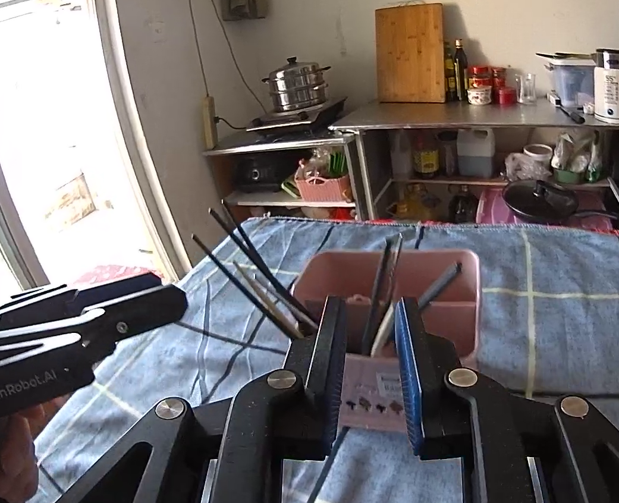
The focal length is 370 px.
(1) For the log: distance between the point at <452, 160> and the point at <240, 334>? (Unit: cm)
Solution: Best guess: 131.9 centimeters.
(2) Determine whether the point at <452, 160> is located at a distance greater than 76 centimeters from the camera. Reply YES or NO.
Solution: YES
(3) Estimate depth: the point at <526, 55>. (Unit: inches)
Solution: 45.6 inches, roughly.
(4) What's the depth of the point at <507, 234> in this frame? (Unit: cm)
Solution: 50.8 centimeters from the camera.
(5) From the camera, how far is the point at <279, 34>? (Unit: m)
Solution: The depth is 1.623 meters.
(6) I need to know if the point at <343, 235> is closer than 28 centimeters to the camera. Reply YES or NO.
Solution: NO
